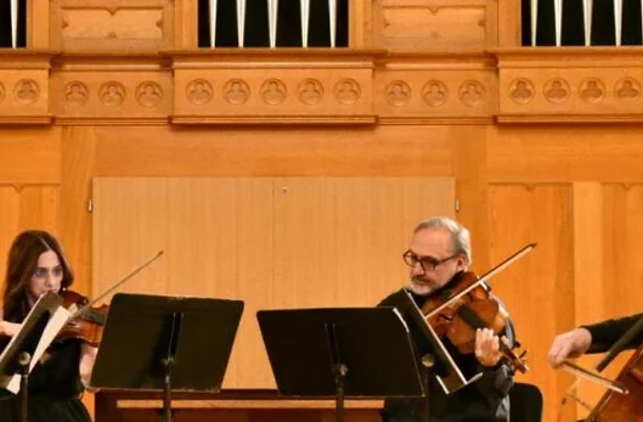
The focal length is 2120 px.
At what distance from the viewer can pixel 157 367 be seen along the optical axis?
6352mm

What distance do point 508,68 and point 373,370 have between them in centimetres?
336

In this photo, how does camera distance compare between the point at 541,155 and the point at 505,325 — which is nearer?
the point at 505,325

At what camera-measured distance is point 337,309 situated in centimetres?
614

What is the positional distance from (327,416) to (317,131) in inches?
53.9

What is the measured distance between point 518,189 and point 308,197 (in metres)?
0.92

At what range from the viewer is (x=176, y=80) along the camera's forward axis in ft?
30.6

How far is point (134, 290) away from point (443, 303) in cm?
295

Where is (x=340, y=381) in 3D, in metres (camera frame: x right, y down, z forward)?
(0.06, 0.50, 6.29)

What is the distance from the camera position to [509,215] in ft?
30.6

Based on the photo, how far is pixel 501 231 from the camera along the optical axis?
30.5 ft

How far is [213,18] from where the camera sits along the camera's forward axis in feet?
30.9

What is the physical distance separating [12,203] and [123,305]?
3.30 metres

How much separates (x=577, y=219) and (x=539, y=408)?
7.73 ft

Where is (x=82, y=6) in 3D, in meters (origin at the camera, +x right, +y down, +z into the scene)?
(-1.07, -0.91, 9.41)

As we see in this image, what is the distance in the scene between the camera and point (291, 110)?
9.35 metres

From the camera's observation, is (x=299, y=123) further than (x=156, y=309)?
Yes

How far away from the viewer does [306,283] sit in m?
9.29

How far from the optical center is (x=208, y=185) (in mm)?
9315

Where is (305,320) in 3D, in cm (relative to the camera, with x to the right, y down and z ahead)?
(-5, 32, 628)
